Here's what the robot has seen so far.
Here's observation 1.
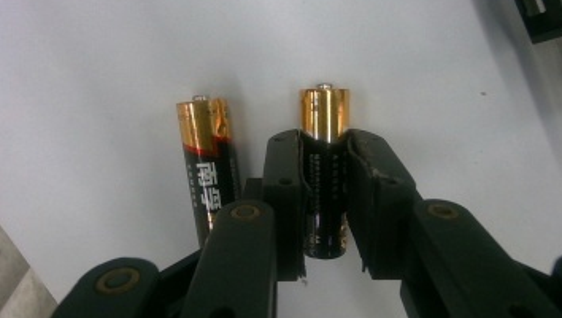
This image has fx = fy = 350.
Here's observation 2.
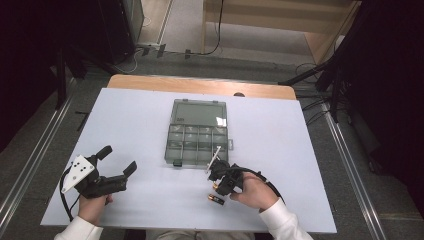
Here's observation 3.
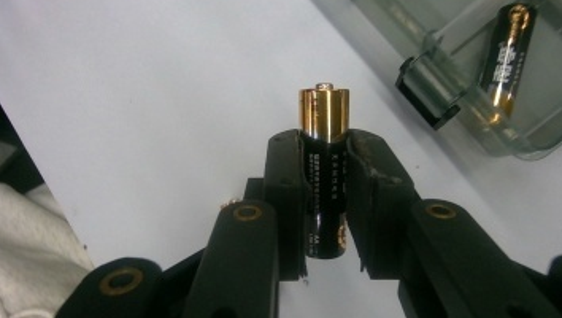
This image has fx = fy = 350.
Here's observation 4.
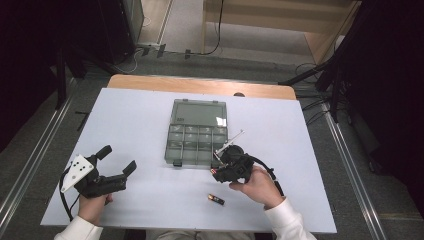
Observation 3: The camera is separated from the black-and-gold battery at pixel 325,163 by 8.6 centimeters.
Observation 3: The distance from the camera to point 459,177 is 14.2 centimeters.
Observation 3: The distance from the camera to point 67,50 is 20.2 centimeters.
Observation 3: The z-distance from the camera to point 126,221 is 18.3 centimeters.
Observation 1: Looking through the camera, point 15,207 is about 12.1 centimeters away.
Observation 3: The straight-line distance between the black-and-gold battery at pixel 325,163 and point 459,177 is 8.6 centimeters.
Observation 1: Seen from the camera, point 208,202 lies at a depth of 10.0 centimeters.
